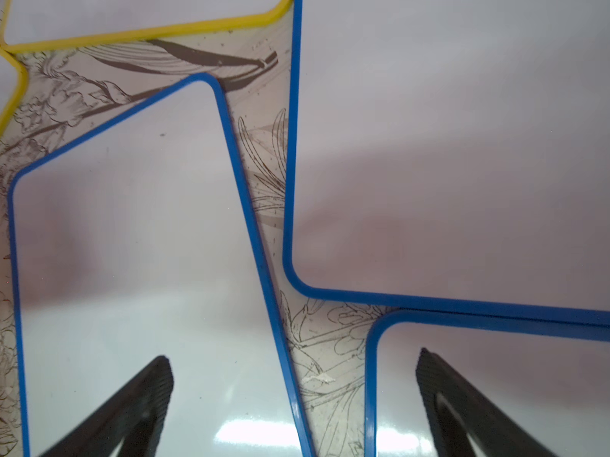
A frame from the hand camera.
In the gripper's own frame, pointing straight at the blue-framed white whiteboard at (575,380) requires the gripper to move down.
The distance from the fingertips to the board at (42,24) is 0.36 m.
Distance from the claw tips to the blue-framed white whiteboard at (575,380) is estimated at 0.13 m.
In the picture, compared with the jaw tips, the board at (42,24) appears higher.
